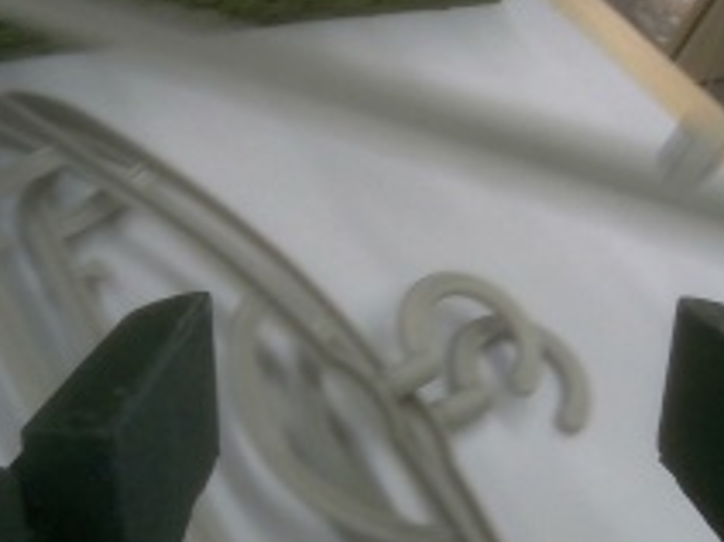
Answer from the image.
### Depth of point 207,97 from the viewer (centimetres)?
38.4 centimetres

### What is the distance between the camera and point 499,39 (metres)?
0.499 metres

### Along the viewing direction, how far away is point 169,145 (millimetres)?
356 millimetres

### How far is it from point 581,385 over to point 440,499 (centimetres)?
8.9 centimetres

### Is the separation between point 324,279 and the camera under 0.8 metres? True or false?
True

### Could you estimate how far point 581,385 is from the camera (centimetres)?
32.1 centimetres

